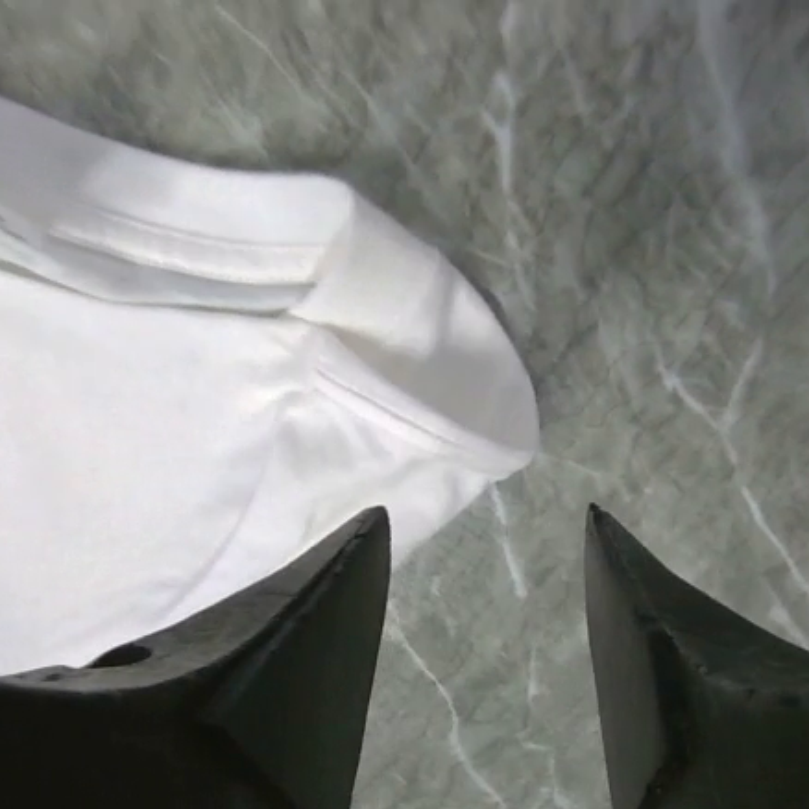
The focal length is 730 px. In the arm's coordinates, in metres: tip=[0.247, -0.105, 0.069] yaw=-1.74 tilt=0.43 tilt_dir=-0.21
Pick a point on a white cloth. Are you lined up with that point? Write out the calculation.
White cloth: pixel (176, 364)
Going straight down, the gripper lands at: (488, 429)
Error right in the picture: about -0.086 m
Error up in the picture: about 0.014 m
Picture right, in the arm's axes = (cos(yaw), sin(yaw)) = (cos(-1.74), sin(-1.74)) = (-0.168, -0.986)
Picture up, in the arm's axes = (-sin(yaw), cos(yaw)) = (0.986, -0.168)
Move = error right * picture right + error up * picture up = -0.086 * (-0.168, -0.986) + 0.014 * (0.986, -0.168) = (0.028, 0.082) m
Goal = tip + move = (0.247, -0.105) + (0.028, 0.082) = (0.275, -0.023) m
Length of the move = sqrt(0.028^2 + 0.082^2) = 0.087 m
Lined up (within 0.02 m)? 0.087 >= 0.02, so no
